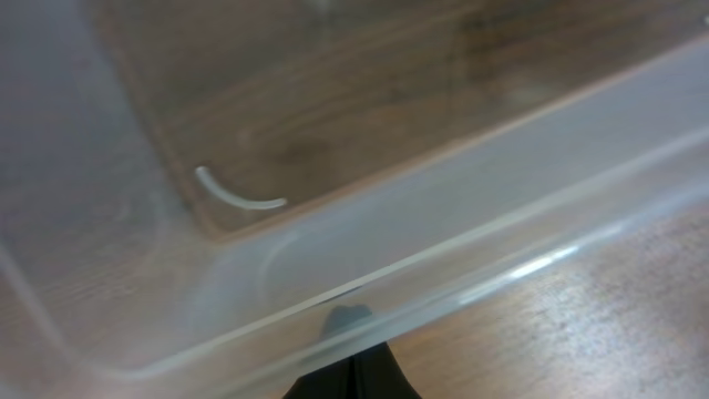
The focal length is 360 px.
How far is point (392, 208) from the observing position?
166 mm

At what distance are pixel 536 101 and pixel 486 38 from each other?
0.038 metres

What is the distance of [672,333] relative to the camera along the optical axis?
0.621ft

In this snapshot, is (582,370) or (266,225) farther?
(582,370)

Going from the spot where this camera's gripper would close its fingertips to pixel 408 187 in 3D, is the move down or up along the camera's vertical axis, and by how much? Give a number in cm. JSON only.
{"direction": "up", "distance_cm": 4.0}

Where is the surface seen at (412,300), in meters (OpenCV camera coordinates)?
(0.027, 0.048, 0.173)

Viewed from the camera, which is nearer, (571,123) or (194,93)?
(194,93)

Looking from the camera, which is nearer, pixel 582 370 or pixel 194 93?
pixel 194 93

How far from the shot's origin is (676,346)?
19.0 cm

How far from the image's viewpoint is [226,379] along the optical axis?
166mm

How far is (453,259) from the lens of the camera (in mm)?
173

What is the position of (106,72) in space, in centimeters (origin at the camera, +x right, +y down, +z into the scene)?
(-10.2, -5.2, 14.6)

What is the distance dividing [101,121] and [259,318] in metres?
0.108

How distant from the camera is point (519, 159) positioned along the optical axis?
0.170 metres

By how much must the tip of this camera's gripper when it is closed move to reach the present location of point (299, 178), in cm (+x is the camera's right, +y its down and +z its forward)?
(-2.4, -4.3, 6.4)

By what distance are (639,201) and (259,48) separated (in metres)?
0.198

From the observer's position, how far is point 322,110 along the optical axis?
157mm

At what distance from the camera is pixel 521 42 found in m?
0.163

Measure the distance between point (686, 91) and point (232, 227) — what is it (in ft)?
0.749

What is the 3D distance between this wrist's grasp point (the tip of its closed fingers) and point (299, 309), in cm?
7.8

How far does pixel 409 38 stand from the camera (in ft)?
0.517

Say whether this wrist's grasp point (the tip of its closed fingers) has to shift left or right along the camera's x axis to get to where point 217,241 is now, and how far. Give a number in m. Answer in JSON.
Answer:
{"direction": "left", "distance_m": 0.060}

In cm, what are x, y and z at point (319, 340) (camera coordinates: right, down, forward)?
(-1.7, 6.6, 17.0)

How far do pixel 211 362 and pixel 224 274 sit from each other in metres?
0.043

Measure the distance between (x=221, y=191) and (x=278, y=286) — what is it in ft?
0.163
